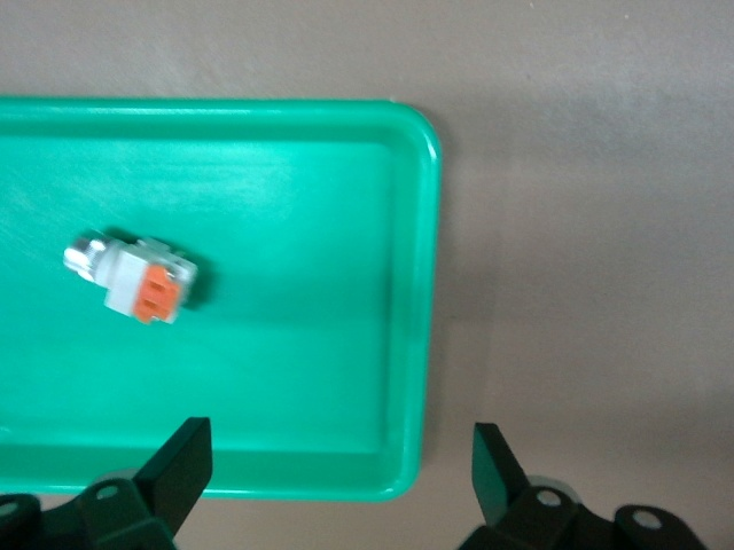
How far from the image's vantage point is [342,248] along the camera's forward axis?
0.262m

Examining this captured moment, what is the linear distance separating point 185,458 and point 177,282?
0.445ft

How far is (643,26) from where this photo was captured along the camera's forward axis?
222 millimetres

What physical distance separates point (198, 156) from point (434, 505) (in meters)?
0.292

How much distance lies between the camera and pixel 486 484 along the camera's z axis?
0.133 m

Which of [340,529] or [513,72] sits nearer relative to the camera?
[513,72]

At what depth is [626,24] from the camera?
0.726 feet

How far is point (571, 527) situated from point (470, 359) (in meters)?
0.193

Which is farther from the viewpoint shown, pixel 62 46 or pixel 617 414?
pixel 617 414

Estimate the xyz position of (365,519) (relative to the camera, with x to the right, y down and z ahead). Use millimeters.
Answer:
(-4, 184, 339)

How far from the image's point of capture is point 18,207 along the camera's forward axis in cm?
25.5

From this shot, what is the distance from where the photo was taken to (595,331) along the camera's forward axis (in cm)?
28.2

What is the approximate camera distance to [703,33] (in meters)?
0.223

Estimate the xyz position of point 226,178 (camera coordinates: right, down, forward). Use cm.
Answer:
(-8.1, -5.7, 24.8)

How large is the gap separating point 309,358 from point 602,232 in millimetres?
195

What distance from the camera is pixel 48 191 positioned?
0.824 ft

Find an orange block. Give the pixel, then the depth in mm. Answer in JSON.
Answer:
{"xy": [132, 275], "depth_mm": 237}

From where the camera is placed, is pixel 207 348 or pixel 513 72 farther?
pixel 207 348
